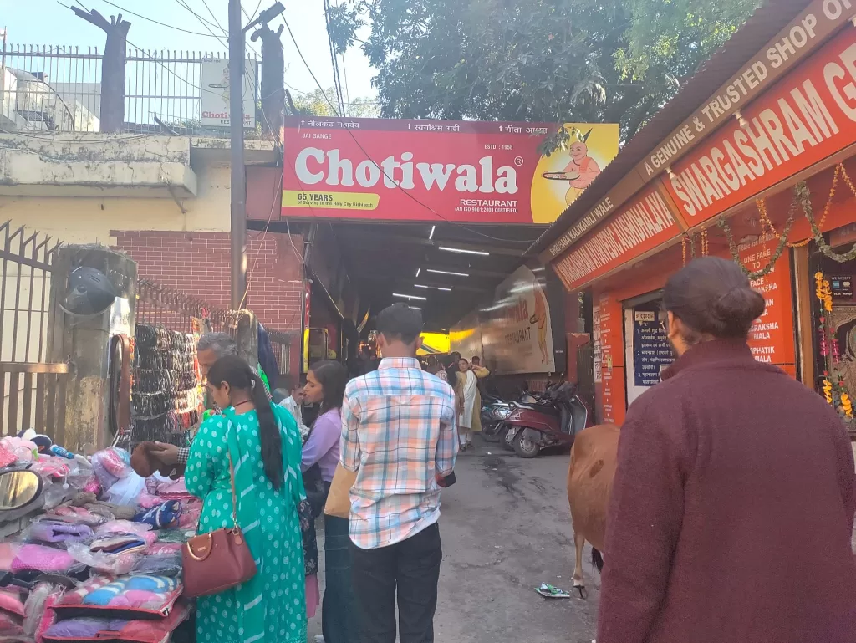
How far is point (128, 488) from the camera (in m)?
3.375
